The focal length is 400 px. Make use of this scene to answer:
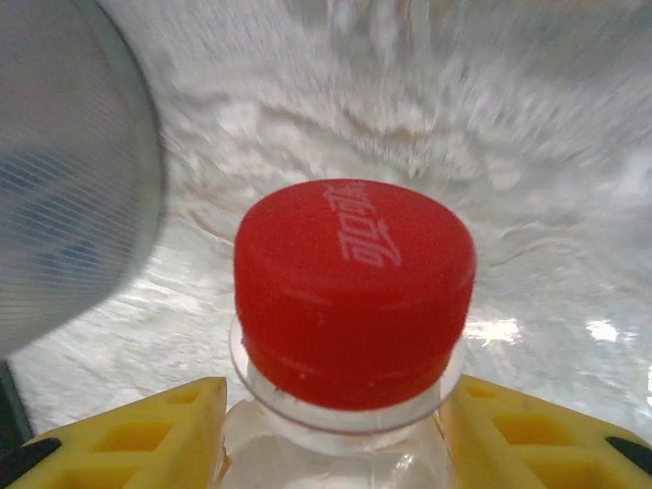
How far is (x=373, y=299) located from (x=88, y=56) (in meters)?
0.198

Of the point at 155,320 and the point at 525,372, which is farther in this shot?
the point at 155,320

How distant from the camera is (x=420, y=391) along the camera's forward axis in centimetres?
6.5

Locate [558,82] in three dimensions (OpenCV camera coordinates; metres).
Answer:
(0.086, -0.061, 0.146)

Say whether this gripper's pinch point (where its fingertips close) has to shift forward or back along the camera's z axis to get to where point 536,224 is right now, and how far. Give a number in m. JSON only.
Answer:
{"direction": "forward", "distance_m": 0.069}

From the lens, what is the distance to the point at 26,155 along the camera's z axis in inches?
6.27

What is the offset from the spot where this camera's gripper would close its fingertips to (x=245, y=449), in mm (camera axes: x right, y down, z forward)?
(-18, 6, -13)

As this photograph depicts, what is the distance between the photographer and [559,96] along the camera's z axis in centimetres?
14.8

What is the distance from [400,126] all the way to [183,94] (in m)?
0.114

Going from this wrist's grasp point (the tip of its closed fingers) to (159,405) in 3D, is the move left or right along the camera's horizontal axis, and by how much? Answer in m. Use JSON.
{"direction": "left", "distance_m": 0.033}

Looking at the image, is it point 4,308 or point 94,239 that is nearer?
point 4,308

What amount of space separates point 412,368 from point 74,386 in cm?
34.2

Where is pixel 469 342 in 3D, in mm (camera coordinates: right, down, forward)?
(67, 46, 187)

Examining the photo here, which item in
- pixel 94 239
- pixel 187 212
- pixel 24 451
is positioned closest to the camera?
pixel 24 451

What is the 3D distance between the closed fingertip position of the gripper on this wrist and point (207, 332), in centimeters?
16.9

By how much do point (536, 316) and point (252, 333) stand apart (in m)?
0.151

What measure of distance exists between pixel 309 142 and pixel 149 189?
3.73 inches

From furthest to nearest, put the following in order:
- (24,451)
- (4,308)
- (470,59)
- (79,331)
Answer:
(79,331) > (4,308) > (470,59) > (24,451)

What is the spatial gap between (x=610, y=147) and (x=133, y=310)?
272 millimetres

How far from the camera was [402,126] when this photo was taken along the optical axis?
17.0 centimetres

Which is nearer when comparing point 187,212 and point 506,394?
point 506,394

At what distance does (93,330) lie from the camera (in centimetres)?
28.3

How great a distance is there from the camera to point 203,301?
23.8cm

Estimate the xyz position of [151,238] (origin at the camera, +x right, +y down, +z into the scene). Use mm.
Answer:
(-104, -4, 235)

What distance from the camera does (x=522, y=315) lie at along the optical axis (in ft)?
0.573

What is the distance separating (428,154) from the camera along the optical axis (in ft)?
0.558

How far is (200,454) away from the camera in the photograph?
0.071 metres
